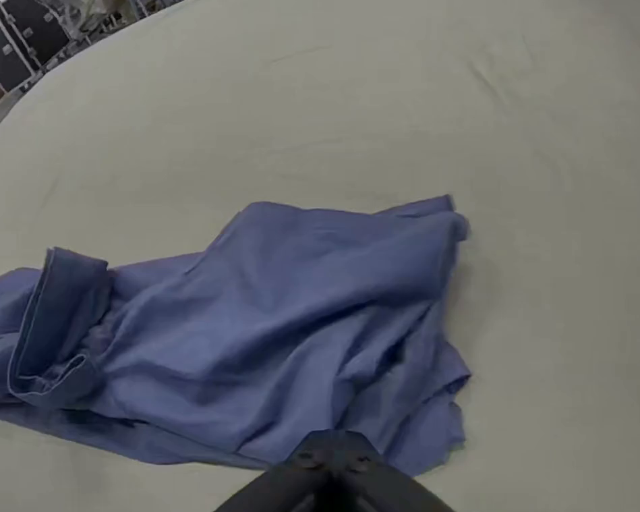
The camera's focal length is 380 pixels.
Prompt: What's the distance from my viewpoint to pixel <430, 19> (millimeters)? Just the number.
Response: 476

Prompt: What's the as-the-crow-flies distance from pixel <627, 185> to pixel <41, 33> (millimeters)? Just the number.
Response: 6232

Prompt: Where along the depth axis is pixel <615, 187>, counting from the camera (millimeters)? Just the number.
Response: 239

